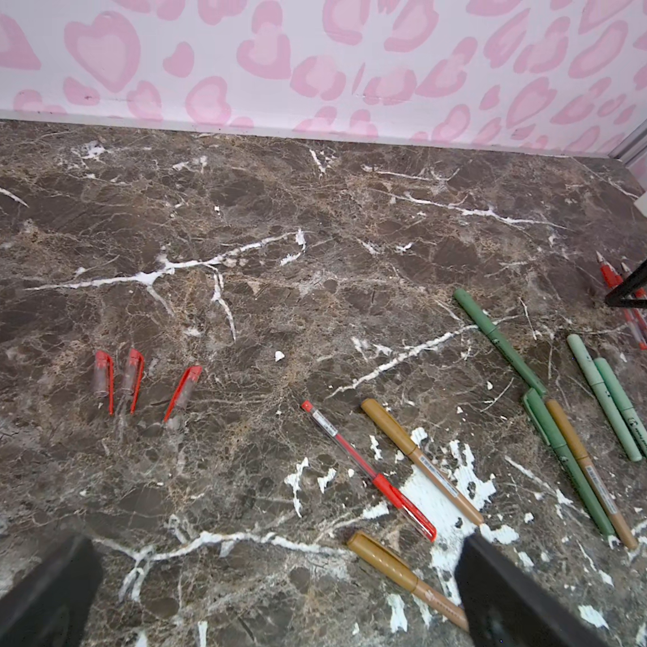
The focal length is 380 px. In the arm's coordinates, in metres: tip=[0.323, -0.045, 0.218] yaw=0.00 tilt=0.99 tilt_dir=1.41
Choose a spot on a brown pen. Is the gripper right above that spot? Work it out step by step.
Brown pen: at (364, 545)
Going straight down, the gripper lands at: (202, 563)
Error right in the picture ≈ 0.123 m
Error up in the picture ≈ 0.010 m
Picture right, in the arm's axes = (cos(yaw), sin(yaw)) = (cos(0.00), sin(0.00)) = (1.000, 0.000)
Picture up, in the arm's axes = (-sin(yaw), cos(yaw)) = (0.000, 1.000)
Move = error right · picture right + error up · picture up = 0.123 · (1.000, 0.000) + 0.010 · (0.000, 1.000) = (0.123, 0.010) m
Goal = tip + move = (0.323, -0.045) + (0.123, 0.010) = (0.446, -0.035) m
Length of the move = √(0.123² + 0.010²) = 0.123 m
Lined up (within 0.02 m)? 0.123 ≥ 0.02, so no
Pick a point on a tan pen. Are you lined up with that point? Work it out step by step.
Tan pen: at (372, 406)
Going straight down, the gripper lands at: (202, 563)
Error right in the picture ≈ 0.144 m
Error up in the picture ≈ 0.116 m
Picture right, in the arm's axes = (cos(yaw), sin(yaw)) = (cos(0.00), sin(0.00)) = (1.000, 0.000)
Picture up, in the arm's axes = (-sin(yaw), cos(yaw)) = (0.000, 1.000)
Move = error right · picture right + error up · picture up = 0.144 · (1.000, 0.000) + 0.116 · (0.000, 1.000) = (0.144, 0.116) m
Goal = tip + move = (0.323, -0.045) + (0.144, 0.116) = (0.467, 0.071) m
Length of the move = √(0.144² + 0.116²) = 0.185 m
Lined up (within 0.02 m)? 0.185 ≥ 0.02, so no
